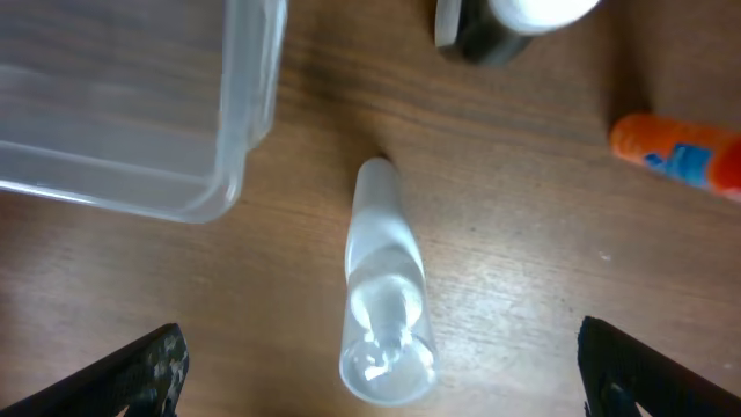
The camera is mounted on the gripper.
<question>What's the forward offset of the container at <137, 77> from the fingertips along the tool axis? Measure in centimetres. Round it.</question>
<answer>Something like 15 centimetres.</answer>
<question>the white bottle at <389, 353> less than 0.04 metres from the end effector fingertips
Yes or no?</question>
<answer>yes</answer>
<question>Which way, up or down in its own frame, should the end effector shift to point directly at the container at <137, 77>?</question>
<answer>Go up.</answer>
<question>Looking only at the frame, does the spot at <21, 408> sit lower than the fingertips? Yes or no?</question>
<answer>Yes.</answer>
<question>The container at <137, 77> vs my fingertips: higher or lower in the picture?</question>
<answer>The container at <137, 77> is higher in the picture.</answer>
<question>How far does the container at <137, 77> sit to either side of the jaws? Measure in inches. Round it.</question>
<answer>About 5 inches left.</answer>
